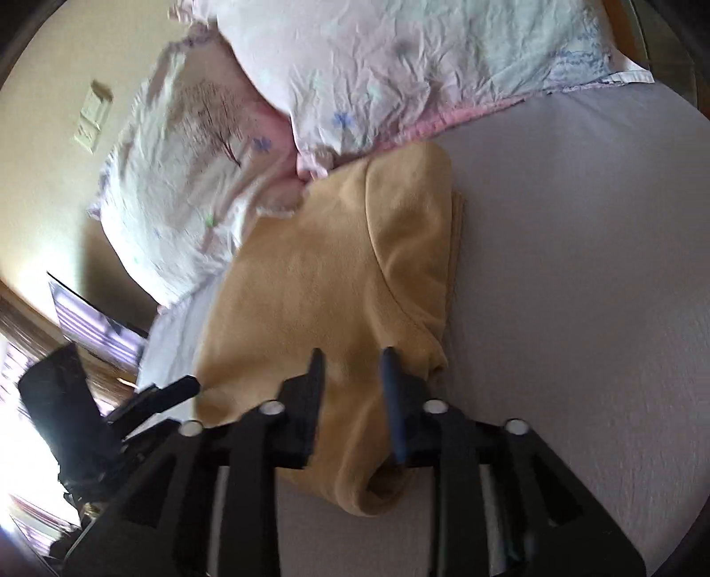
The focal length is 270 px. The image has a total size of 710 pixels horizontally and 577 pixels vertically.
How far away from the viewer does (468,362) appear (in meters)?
0.13

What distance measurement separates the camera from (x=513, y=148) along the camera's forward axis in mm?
177

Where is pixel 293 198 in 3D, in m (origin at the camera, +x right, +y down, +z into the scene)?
(-0.076, -0.115, 0.327)

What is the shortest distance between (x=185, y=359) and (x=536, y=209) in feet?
1.54

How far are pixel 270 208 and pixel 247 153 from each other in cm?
7.9

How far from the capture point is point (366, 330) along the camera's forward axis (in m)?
0.14

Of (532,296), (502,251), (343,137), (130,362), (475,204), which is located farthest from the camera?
(130,362)

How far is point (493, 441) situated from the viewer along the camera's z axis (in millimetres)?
64

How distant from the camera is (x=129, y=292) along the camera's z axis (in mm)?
827

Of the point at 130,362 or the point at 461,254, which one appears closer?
the point at 461,254

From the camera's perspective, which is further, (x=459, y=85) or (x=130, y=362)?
(x=130, y=362)

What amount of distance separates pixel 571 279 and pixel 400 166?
5.15 inches

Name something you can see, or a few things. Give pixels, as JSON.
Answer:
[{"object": "tan fleece garment", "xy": [310, 284]}]

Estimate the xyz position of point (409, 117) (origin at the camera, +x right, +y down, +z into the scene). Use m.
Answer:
(0.057, -0.175, 0.236)

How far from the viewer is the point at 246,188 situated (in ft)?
1.04

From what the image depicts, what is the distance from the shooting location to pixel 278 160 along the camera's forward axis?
0.31 meters

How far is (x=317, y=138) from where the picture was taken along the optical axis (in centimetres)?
26.6

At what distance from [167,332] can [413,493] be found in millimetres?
592
